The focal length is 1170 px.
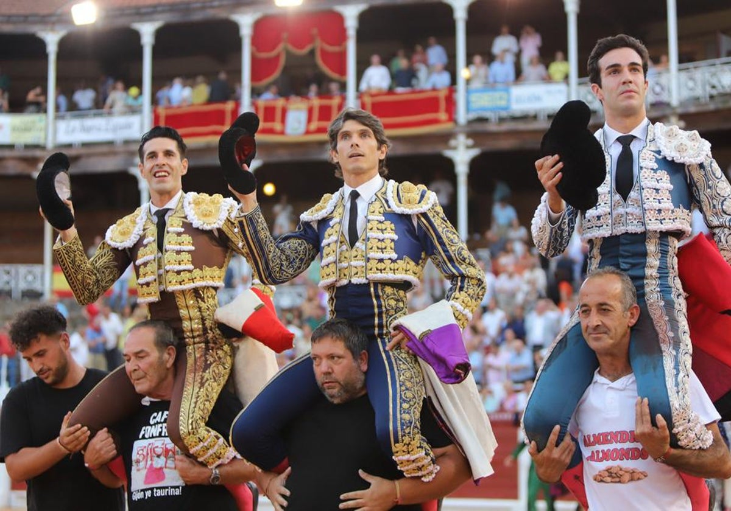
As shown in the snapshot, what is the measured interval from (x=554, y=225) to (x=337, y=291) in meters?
0.92

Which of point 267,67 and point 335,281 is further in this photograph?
point 267,67

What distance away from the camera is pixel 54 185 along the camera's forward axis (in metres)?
5.12

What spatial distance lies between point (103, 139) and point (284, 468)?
739 inches

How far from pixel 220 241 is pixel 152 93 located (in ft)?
66.5

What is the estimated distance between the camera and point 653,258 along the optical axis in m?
4.50

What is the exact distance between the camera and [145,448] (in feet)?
17.4

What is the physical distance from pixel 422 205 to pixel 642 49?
1086mm

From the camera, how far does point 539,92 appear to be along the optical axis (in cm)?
1981

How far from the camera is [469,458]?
459 cm

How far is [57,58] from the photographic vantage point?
25266 mm

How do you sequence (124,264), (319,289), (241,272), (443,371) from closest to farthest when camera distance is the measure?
1. (443,371)
2. (124,264)
3. (319,289)
4. (241,272)

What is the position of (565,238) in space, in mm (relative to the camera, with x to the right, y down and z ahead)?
(805, -67, 4711)

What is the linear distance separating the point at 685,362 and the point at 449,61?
1964 cm

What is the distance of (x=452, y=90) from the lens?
20641mm

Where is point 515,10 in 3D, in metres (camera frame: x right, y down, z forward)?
(2.79, -4.55, 21.73)

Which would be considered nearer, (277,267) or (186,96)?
(277,267)

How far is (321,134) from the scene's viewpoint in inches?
838

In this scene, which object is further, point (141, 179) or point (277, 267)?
point (141, 179)

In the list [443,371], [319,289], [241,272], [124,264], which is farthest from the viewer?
[241,272]

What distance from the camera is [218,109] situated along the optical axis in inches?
853

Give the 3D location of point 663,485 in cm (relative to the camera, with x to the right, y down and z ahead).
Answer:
(112, 87, 440)

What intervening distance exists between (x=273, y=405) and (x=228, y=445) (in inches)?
22.8
